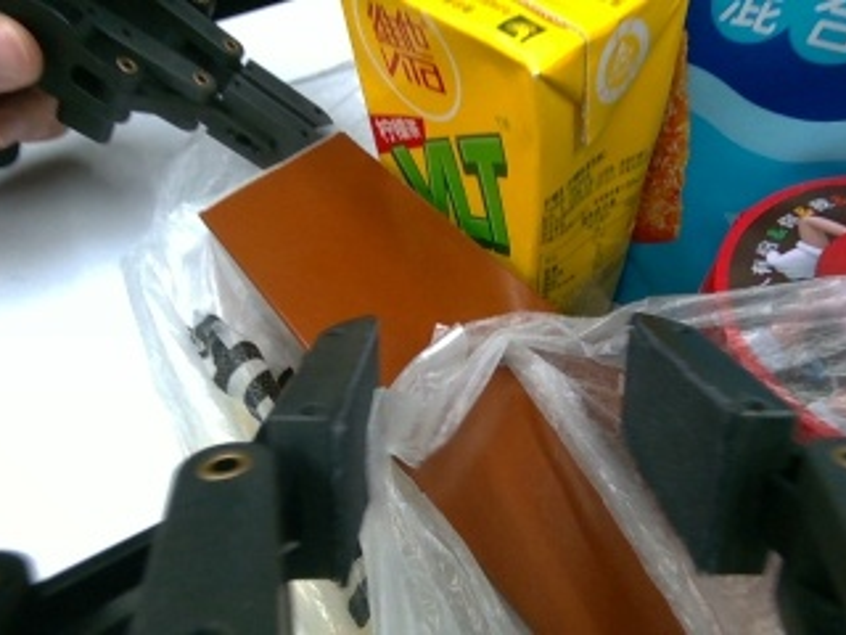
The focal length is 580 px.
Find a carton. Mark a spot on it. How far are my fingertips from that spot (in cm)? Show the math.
Where the fingertips would meet: at (499, 351), depth ≈ 11.2 cm
Carton: at (514, 88), depth ≈ 9.9 cm
Forward = object depth - fingertip depth = 9.9 - 11.2 = -1.3 cm
Right of the fingertips ≈ 0.2 cm
Down from the fingertips ≈ -4.6 cm
Straight-line distance = √(forward² + right² + down²) = √((-1.3)² + 0.2² + (-4.6)²) = 4.8 cm
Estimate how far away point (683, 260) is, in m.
0.15
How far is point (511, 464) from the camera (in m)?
0.09
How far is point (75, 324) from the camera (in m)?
0.21
